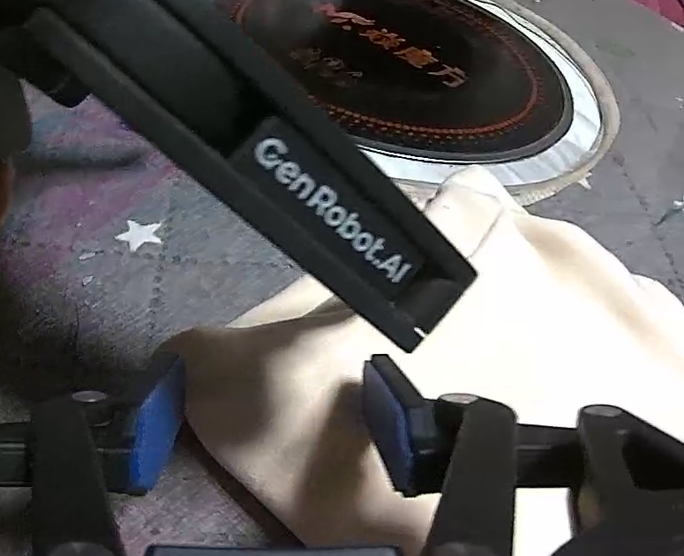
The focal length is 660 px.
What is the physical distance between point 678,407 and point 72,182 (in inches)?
9.46

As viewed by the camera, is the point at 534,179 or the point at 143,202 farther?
the point at 534,179

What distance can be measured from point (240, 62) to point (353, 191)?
0.086ft

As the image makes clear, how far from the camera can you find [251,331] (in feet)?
0.61

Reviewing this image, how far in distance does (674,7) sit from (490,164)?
1.36m

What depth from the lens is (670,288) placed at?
0.896 ft

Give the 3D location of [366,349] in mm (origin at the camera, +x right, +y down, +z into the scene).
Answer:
(7, 21, 188)

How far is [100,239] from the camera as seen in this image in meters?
0.23

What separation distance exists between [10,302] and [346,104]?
19.5cm

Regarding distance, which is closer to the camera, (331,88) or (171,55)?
(171,55)

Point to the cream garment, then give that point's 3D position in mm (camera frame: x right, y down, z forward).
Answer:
(582, 305), at (85, 11, 219)

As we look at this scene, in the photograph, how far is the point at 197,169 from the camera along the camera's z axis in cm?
8.5

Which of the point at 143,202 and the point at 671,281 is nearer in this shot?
the point at 143,202

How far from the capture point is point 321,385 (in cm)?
17.8

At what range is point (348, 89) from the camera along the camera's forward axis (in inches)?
13.26

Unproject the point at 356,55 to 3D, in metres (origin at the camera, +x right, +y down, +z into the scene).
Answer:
(0.010, -0.129, 0.365)

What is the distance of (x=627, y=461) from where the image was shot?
8.3cm

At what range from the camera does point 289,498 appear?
0.16 meters
